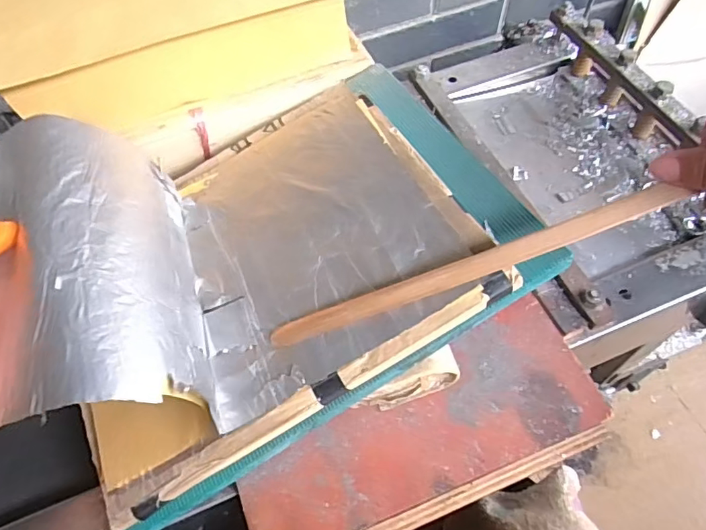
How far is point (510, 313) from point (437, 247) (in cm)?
9.1

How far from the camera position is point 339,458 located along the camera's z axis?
32.2 centimetres

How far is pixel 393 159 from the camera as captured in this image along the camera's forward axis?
0.360 m

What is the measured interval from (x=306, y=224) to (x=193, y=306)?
0.092 meters

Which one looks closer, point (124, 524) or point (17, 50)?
point (124, 524)

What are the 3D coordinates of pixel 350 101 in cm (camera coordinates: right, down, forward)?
(-0.2, -12.7, 40.0)

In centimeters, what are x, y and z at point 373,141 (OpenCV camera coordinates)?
(1.5, -8.9, 37.2)

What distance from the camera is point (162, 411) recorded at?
0.308m

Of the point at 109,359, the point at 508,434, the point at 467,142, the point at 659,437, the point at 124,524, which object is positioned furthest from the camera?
the point at 659,437

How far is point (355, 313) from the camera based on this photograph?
1.000ft

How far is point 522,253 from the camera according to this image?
11.33 inches

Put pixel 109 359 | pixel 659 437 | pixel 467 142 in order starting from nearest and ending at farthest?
1. pixel 109 359
2. pixel 467 142
3. pixel 659 437

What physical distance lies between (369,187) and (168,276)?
0.144 m

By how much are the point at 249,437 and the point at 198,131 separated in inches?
10.03

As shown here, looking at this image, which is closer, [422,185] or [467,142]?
[422,185]

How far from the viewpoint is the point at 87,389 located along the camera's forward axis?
238 mm

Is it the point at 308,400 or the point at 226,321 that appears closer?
the point at 308,400

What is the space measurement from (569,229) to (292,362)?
175 millimetres

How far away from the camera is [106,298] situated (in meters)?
0.269

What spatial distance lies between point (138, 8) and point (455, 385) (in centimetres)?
34.9

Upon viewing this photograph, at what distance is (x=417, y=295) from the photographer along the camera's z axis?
300 mm

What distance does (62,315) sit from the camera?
256 millimetres

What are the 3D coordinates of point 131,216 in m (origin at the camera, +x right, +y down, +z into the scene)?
(-0.136, -0.030, 0.318)
